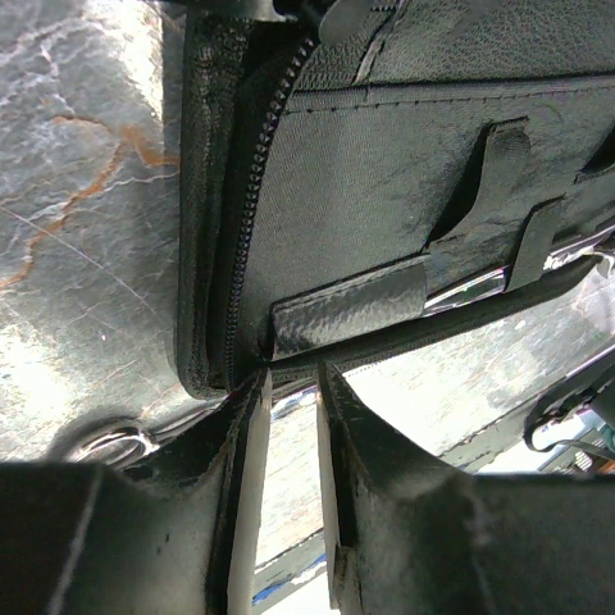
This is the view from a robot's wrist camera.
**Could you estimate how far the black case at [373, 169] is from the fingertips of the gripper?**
0.065 m

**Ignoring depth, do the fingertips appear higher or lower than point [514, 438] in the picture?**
higher

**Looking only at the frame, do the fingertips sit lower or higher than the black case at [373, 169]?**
lower

